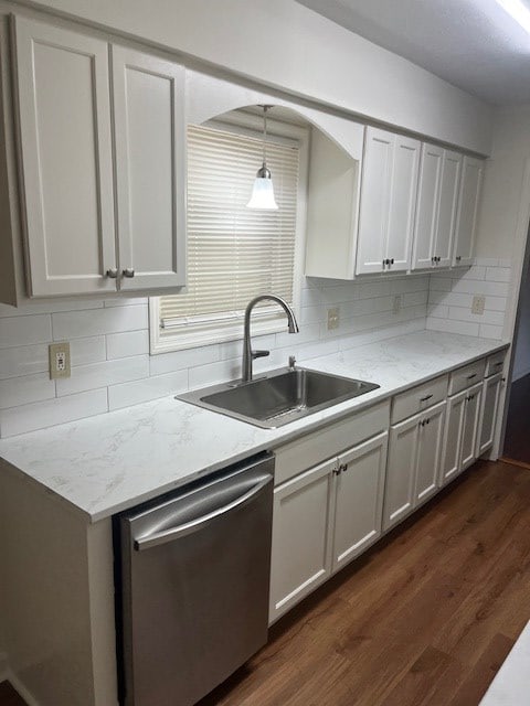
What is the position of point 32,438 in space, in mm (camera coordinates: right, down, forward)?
(-752, 277, 1733)

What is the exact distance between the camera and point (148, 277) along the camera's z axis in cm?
166

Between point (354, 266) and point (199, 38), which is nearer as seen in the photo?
point (199, 38)

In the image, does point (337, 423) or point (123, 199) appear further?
point (337, 423)

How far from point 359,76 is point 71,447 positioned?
1919 mm

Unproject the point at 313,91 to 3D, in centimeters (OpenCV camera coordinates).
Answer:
(19, -103, 210)

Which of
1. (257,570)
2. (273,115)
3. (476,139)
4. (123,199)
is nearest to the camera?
(123,199)

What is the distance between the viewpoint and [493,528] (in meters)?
2.96

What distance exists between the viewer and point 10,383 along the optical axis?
170cm

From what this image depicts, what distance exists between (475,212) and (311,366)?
5.72ft

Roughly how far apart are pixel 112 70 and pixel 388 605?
7.50ft

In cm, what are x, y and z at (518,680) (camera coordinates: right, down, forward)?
(38, 49, 80)

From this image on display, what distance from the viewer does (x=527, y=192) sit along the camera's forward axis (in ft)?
11.3

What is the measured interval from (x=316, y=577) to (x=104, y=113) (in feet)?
6.12

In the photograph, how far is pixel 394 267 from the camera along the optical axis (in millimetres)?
2875

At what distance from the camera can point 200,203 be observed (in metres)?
2.26

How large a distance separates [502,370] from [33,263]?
10.5ft

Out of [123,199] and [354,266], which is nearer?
[123,199]

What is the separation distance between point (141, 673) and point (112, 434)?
72 cm

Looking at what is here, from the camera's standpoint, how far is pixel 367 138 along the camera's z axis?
249 cm

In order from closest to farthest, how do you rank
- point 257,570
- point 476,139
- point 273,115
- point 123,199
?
1. point 123,199
2. point 257,570
3. point 273,115
4. point 476,139

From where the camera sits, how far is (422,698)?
6.16 feet

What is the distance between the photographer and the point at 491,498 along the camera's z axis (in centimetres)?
331
